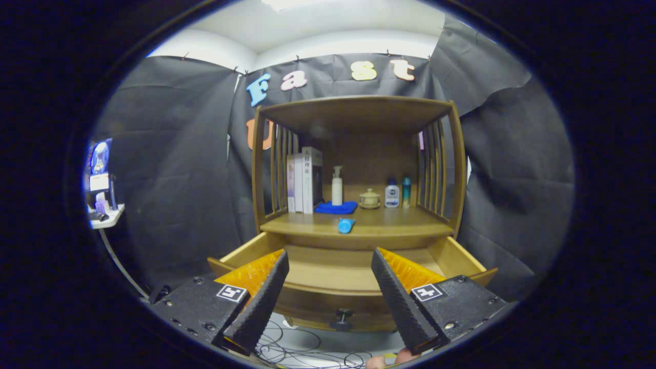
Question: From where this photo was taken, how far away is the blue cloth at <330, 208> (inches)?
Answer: Approx. 23.2 inches

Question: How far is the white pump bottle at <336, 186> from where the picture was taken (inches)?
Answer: Approx. 26.1 inches

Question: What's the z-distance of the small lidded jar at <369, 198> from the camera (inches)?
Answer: Approx. 24.7 inches

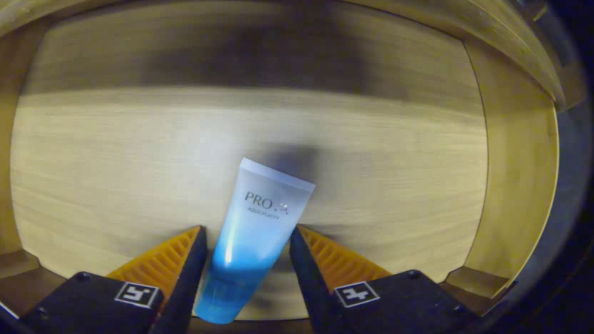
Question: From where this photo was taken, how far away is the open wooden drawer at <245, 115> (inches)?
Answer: Approx. 5.4 inches

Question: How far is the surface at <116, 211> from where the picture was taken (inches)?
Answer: Approx. 4.8 inches

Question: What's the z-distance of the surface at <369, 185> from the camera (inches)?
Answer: Approx. 6.3 inches

